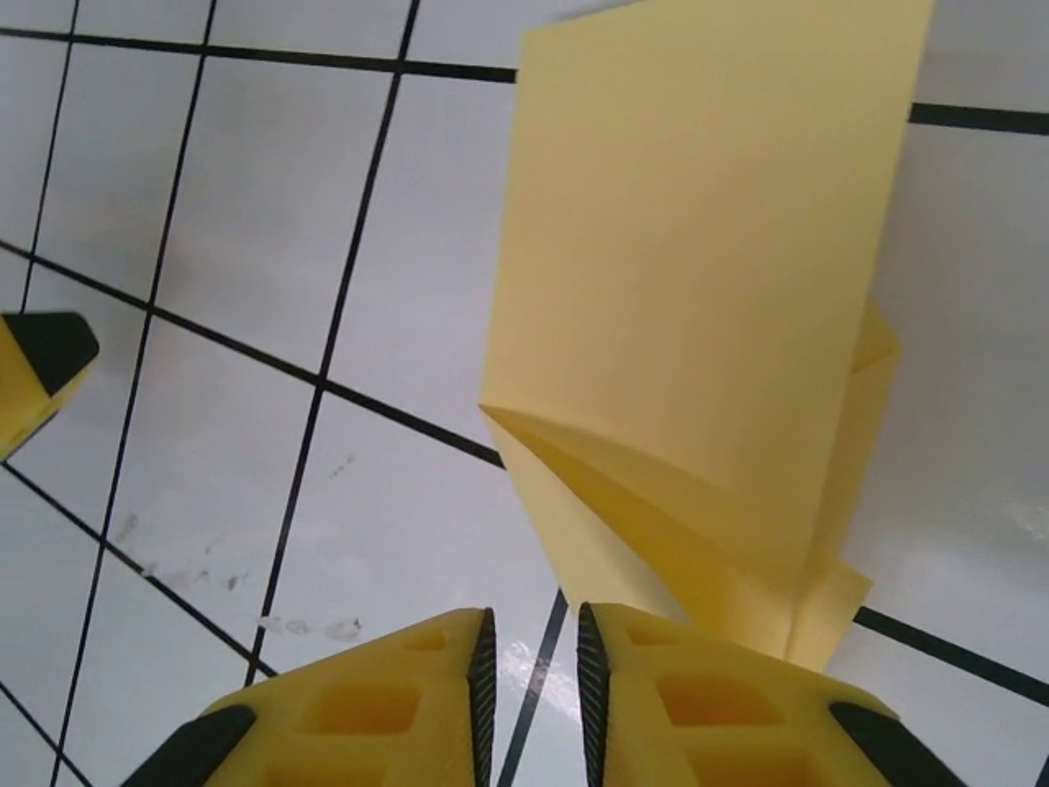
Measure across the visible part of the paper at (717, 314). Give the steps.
True size ≈ 9.5 cm
Opposite edges: (497, 289), (891, 334)
Apparent size = √((891 - 497)² + (334 - 289)²) = 397 px
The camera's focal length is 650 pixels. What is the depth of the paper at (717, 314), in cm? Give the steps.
Depth = focal length · true size / apparent size = 650 · 9.5 / 397 = 15.6 cm
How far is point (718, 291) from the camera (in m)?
0.145
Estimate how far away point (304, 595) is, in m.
0.211
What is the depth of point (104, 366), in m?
0.271
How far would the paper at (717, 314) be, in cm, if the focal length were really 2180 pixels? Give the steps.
Depth = focal length · true size / apparent size = 2180 · 9.5 / 397 = 52.2 cm
